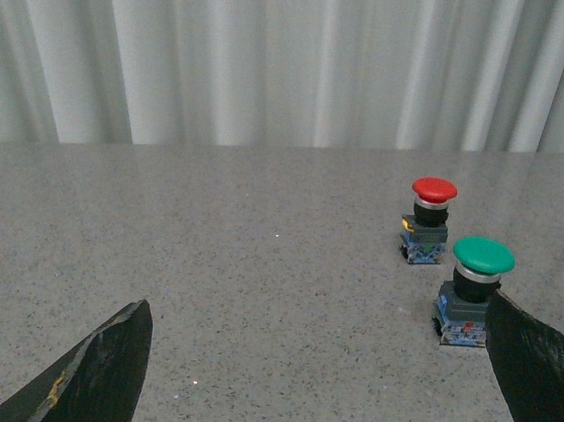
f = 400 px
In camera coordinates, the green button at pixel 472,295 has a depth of 27 centimeters.
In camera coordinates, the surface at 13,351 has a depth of 28 centimeters.
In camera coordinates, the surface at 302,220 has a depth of 46 centimeters.
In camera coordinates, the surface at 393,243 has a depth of 42 centimeters.
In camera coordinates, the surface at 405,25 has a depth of 61 centimeters.
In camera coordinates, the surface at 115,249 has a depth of 40 centimeters.
